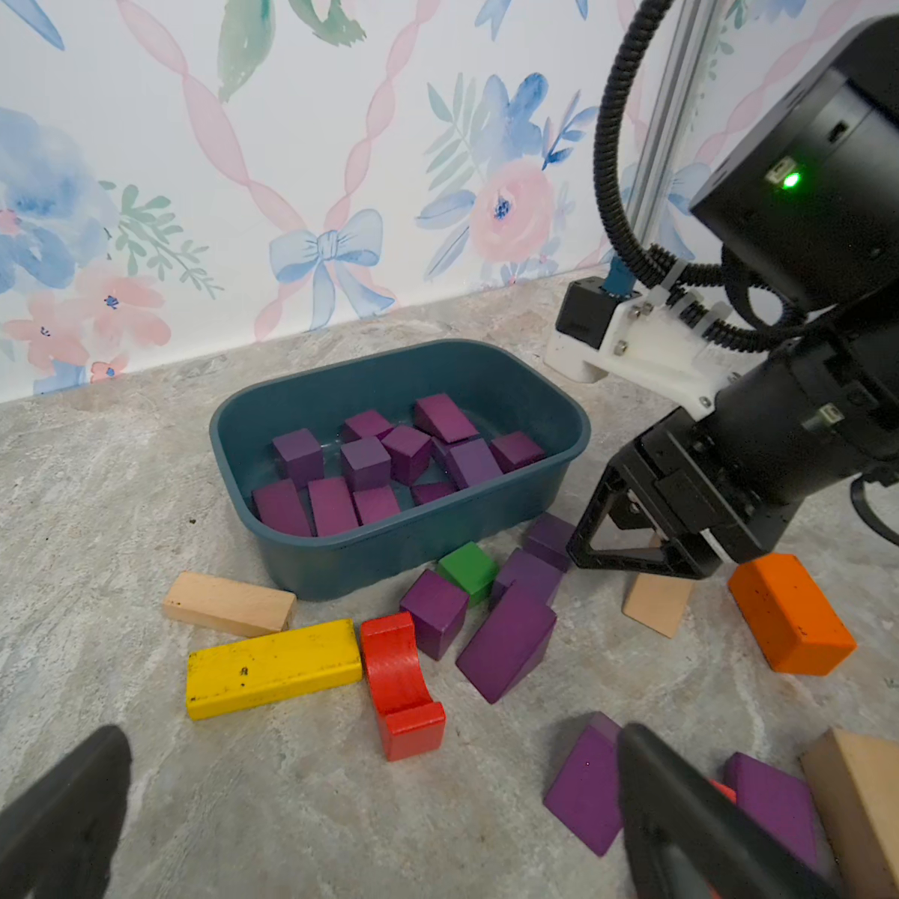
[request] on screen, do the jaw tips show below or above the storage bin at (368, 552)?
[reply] below
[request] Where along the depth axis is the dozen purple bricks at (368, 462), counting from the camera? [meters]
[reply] 0.358
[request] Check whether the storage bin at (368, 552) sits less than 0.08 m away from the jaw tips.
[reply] no
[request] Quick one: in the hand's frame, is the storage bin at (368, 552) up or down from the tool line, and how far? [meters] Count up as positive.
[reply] -0.086
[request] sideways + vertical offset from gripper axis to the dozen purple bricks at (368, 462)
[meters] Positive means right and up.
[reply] [-0.005, -0.078]
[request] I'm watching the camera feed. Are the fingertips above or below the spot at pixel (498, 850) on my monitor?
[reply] above
